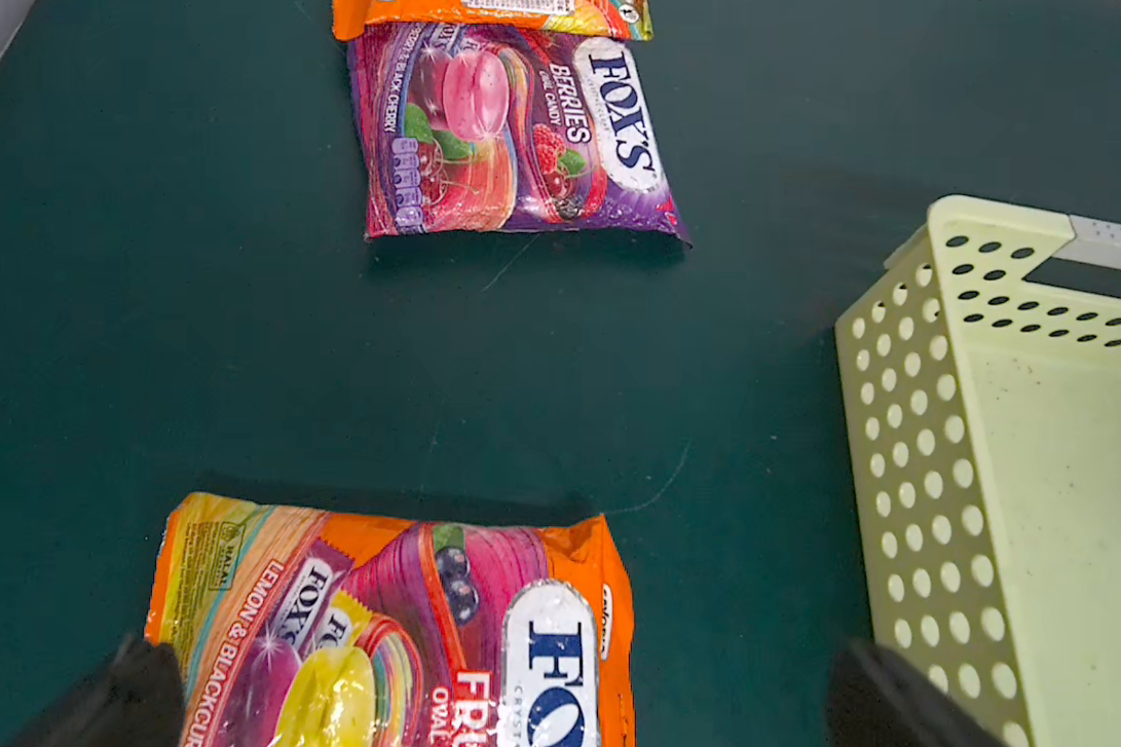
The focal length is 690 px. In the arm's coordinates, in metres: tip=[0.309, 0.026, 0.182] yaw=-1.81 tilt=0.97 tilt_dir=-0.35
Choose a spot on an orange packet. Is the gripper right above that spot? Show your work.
Orange packet: pixel (404, 721)
Going straight down, the gripper lands at: (432, 688)
Offset right in the image ≈ -0.008 m
Offset up in the image ≈ -0.009 m
Image right, in the arm's axes = (cos(yaw), sin(yaw)) = (cos(-1.81), sin(-1.81)) = (-0.237, -0.972)
Image up, in the arm's axes = (-sin(yaw), cos(yaw)) = (0.972, -0.237)
Move = offset right × image right + offset up × image up = -0.008 × (-0.237, -0.972) + (-0.009) × (0.972, -0.237) = (-0.007, 0.010) m
Target = tip + move = (0.309, 0.026) + (-0.007, 0.010) = (0.302, 0.036) m
Length of the move = √((-0.007)² + 0.010²) = 0.012 m
Lined up (within 0.02 m)? 0.012 < 0.02, so yes
